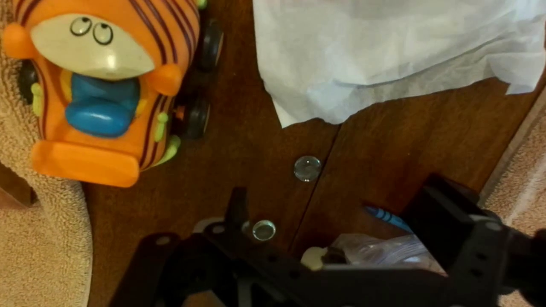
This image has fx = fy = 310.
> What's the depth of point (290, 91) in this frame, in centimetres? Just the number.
20
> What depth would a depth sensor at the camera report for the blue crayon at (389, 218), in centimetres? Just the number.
26
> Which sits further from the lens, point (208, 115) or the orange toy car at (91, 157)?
point (208, 115)
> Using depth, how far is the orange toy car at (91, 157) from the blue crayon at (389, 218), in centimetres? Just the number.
22
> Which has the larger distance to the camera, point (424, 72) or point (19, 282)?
point (19, 282)
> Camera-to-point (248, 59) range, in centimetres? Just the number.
20
